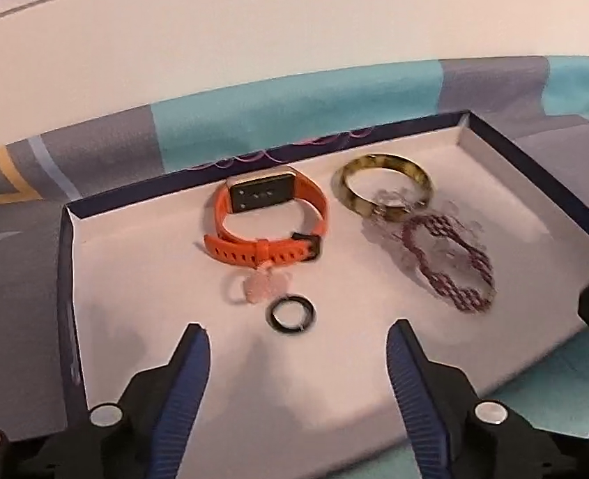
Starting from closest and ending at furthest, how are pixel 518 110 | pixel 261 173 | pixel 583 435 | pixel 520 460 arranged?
pixel 520 460 < pixel 583 435 < pixel 261 173 < pixel 518 110

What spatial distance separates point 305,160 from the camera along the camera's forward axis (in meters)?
0.275

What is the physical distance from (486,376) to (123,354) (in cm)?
17.3

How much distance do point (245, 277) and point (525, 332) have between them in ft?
0.500

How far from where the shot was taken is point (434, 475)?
0.236 ft

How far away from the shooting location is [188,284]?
221 mm

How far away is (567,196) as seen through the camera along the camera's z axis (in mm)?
237

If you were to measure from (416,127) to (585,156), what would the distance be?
0.579ft

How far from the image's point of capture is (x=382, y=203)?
252 mm

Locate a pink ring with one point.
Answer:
[255, 289]

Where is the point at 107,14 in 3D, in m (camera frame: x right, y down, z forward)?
(-0.126, -0.150, 0.239)

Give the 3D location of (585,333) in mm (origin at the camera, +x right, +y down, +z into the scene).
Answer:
(161, 54, 194)

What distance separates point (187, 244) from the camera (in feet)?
0.791

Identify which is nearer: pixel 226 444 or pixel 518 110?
pixel 226 444

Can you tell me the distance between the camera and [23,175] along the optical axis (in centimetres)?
26.0

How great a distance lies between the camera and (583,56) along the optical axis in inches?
16.96

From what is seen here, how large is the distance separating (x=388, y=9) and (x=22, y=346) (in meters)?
0.356

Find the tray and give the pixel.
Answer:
(79, 305)

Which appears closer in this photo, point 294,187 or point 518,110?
point 294,187
